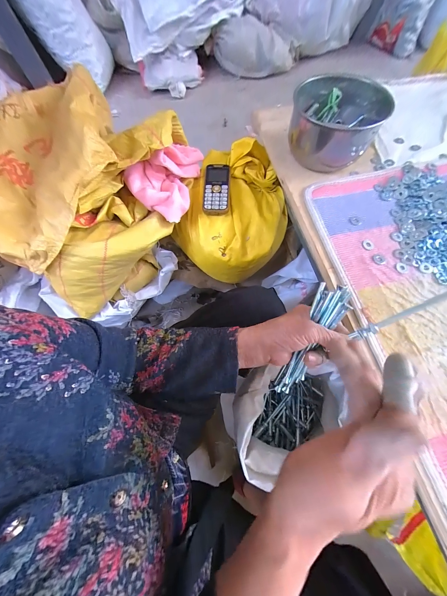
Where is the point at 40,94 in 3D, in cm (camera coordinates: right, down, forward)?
(-36.4, -40.5, 41.8)

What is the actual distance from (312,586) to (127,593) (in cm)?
40.7

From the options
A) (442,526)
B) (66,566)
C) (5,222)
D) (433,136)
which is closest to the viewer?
(66,566)

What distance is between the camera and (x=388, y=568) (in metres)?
0.572

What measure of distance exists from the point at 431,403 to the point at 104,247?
558 millimetres

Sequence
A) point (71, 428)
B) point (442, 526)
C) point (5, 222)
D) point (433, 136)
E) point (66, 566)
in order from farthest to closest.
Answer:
point (433, 136), point (5, 222), point (442, 526), point (71, 428), point (66, 566)

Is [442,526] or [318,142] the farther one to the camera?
[318,142]

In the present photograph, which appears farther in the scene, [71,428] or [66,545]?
[71,428]

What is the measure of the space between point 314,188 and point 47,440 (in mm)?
518

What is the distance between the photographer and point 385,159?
446 millimetres

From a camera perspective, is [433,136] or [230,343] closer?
[230,343]

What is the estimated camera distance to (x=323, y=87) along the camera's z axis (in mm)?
418

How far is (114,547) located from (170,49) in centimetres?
213.9

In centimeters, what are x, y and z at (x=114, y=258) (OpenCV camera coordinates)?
(-21.5, -7.8, 41.5)

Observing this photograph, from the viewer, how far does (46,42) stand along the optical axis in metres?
1.002

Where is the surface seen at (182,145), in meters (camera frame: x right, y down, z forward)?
(-0.094, -0.348, 0.479)

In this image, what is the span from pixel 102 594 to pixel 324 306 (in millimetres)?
319

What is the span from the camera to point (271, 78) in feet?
6.060

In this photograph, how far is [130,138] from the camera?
0.396m

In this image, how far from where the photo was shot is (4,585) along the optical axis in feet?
0.383

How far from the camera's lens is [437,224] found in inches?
14.02

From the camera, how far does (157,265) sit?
56.1cm

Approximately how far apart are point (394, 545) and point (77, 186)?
1.031m
